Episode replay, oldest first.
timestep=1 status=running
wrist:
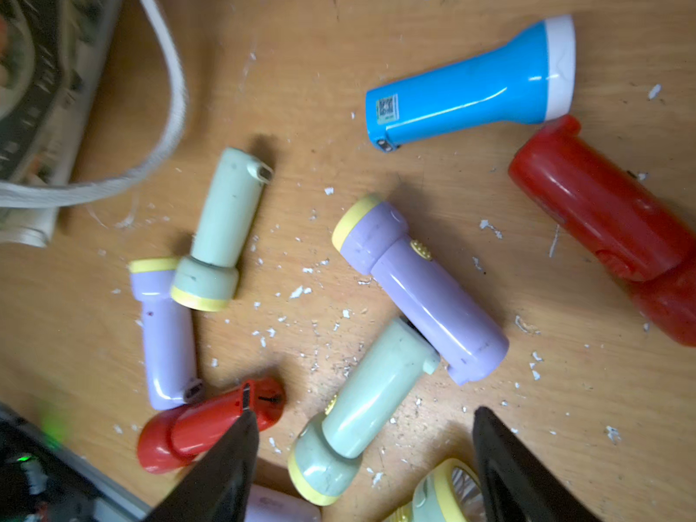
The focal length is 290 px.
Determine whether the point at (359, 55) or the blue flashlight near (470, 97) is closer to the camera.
the blue flashlight near (470, 97)
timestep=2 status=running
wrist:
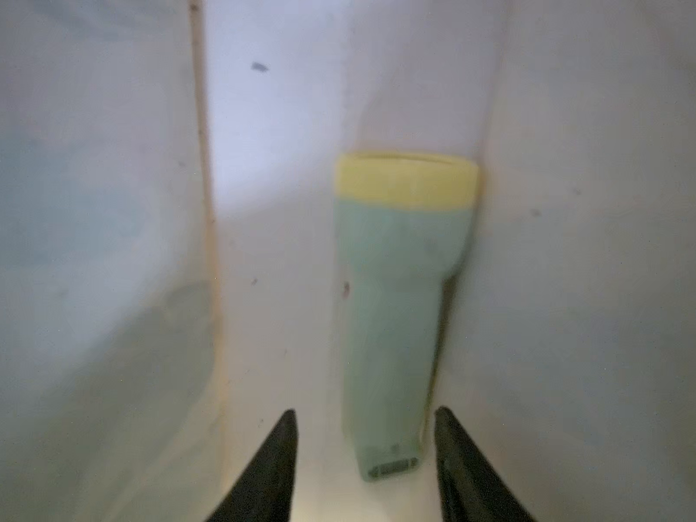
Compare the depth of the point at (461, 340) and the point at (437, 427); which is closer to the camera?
the point at (437, 427)
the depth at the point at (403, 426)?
130 mm
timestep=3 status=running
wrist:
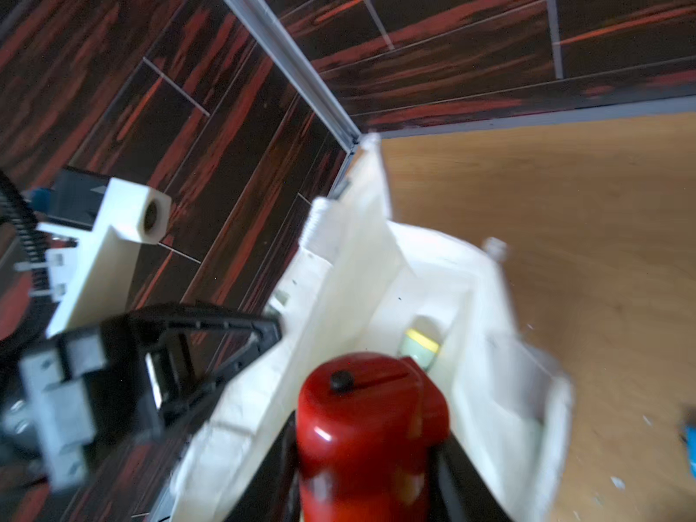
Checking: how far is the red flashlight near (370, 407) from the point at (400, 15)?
503 mm
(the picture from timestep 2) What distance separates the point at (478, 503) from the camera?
63 mm
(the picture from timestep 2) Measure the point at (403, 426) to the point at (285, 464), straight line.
65 mm
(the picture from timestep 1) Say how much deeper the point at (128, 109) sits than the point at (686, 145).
158 mm
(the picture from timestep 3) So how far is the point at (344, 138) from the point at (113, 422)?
662 mm
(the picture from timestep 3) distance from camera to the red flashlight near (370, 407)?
72 mm
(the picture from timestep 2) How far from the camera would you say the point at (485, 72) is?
94 mm
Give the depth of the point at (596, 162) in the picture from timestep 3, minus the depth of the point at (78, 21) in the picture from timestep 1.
84 mm
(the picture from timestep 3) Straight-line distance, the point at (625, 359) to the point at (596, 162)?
230 mm
